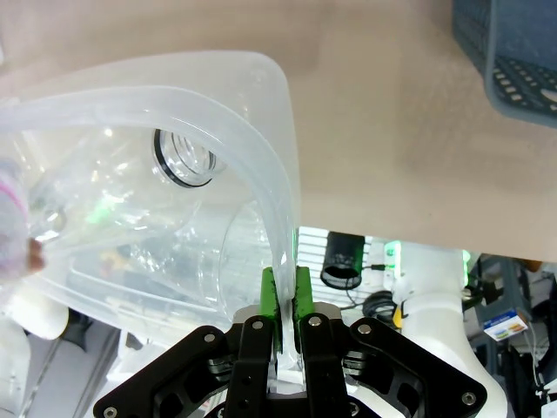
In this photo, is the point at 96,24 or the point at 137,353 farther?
the point at 137,353

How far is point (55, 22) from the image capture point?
0.28m

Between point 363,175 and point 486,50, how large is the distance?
22.5 cm

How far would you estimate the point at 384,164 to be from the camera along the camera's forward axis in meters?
0.34

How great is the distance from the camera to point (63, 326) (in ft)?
1.77

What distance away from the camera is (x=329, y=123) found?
31.9 centimetres

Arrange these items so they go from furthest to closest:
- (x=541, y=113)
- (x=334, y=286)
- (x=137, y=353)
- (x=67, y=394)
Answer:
(x=67, y=394) → (x=137, y=353) → (x=334, y=286) → (x=541, y=113)

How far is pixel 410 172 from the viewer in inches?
13.17

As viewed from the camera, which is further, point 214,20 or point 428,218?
point 428,218

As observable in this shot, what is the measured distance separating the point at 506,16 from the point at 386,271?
49.8cm

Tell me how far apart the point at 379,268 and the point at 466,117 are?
15.30 inches

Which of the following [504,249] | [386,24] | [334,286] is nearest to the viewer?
[386,24]

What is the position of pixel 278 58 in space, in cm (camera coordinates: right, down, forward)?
(0.0, -15.2, 28.1)

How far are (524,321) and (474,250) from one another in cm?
126.6

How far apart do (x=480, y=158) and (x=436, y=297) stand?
25.1 cm

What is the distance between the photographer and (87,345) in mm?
2645

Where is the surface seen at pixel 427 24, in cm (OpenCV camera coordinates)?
(13.1, -16.8, 22.1)

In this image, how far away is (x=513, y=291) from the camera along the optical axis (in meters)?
1.21

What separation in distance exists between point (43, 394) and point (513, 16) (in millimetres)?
3955

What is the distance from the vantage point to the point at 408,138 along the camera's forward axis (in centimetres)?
30.6

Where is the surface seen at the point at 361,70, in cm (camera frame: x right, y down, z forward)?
(7.8, -13.6, 27.1)

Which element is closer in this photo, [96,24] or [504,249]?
[96,24]

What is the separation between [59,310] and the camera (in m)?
0.54
